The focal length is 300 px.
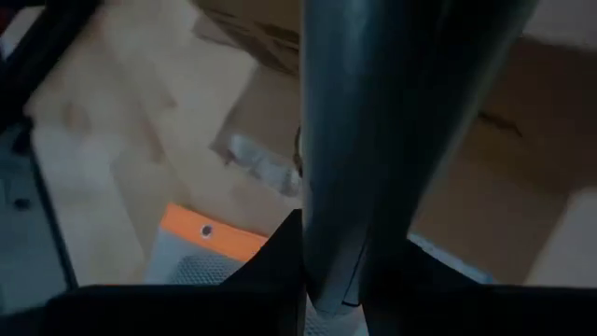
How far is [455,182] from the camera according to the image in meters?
0.225

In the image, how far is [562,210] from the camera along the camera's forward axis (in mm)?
195

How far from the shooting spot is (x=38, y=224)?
0.414 metres

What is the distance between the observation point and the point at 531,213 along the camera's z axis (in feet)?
0.660

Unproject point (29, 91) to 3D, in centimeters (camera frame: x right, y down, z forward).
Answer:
(-43.4, -12.3, 47.6)

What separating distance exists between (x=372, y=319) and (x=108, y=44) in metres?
0.500

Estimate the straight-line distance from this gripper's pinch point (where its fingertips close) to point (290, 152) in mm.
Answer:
173

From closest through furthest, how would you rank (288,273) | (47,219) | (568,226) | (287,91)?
(288,273)
(568,226)
(287,91)
(47,219)

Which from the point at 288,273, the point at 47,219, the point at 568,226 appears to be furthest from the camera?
the point at 47,219

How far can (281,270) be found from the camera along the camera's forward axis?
6.3 centimetres

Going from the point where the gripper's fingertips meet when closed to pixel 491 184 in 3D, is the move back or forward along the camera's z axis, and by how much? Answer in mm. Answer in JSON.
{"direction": "forward", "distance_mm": 105}

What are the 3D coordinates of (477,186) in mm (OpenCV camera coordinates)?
(127, 12, 218)

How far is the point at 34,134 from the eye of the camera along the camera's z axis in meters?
0.459

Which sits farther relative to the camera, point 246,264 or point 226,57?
point 226,57

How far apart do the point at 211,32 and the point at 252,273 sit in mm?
348

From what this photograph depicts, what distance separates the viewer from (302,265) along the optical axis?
0.069m

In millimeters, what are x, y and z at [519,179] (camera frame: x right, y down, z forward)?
(150, 7, 208)

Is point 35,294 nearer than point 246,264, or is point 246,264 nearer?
point 246,264

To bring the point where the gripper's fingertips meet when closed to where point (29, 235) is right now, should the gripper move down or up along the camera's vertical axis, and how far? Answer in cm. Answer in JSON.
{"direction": "down", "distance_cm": 7.4}

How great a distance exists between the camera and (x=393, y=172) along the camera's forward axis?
4.8cm

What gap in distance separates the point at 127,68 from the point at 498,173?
0.436 metres

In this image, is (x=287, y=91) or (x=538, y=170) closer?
(x=538, y=170)

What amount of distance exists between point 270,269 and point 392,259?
26 mm

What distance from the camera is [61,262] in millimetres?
384

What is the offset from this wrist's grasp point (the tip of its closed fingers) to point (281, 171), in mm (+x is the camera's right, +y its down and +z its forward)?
(-30, -17, 170)

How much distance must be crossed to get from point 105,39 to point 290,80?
0.318 metres

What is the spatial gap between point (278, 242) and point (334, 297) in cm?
2.1
